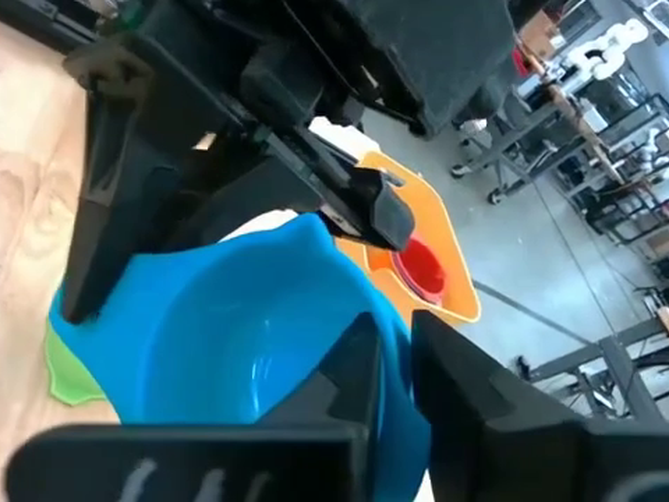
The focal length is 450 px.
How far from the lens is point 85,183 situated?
5.07 inches

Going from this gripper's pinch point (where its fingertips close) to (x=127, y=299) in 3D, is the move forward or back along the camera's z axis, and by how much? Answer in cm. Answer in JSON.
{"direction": "forward", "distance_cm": 1.8}

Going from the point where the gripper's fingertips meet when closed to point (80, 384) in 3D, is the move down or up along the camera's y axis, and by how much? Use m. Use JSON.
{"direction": "down", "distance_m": 0.052}

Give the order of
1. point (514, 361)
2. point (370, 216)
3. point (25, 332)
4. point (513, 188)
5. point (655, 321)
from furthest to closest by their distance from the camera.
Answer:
point (513, 188) > point (514, 361) > point (655, 321) > point (25, 332) > point (370, 216)

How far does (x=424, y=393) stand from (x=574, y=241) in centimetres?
544.7

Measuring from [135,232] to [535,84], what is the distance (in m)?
3.792

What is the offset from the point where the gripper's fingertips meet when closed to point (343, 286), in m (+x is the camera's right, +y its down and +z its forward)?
(-0.010, -0.010, 0.005)

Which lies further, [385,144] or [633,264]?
[633,264]

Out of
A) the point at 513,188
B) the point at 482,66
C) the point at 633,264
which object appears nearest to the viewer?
the point at 482,66

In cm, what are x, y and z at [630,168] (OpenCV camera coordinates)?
(296.0, -82.7, 442.4)

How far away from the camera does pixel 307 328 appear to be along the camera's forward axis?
12.4 centimetres

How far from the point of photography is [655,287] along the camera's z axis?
4657mm

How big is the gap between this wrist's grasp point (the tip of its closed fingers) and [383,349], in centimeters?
1.3

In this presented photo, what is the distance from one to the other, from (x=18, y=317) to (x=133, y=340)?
17.6 centimetres

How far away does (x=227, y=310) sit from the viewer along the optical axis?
12.5 cm

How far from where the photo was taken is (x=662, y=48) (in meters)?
4.012

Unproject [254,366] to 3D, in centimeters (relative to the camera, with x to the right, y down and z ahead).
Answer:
(-2.3, 3.3, 13.0)

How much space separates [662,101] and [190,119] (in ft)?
17.228

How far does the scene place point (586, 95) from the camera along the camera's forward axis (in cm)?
334.7

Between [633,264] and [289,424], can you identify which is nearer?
[289,424]

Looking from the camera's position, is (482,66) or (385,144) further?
(385,144)

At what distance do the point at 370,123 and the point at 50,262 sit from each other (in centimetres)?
290.0

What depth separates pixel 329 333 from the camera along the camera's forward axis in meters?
0.121

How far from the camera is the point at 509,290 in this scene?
3.092m

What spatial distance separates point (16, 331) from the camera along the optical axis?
245 millimetres

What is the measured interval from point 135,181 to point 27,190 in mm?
222

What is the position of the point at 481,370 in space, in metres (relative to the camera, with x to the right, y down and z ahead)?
(0.024, 0.019, 0.073)
